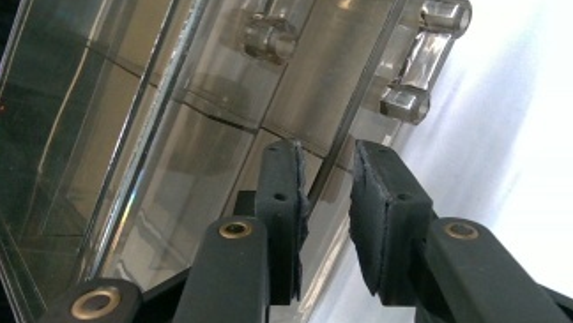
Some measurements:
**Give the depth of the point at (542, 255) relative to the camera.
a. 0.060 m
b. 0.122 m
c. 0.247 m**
b

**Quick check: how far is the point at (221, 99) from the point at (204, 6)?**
0.023 m

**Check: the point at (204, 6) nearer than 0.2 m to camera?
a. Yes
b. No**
a

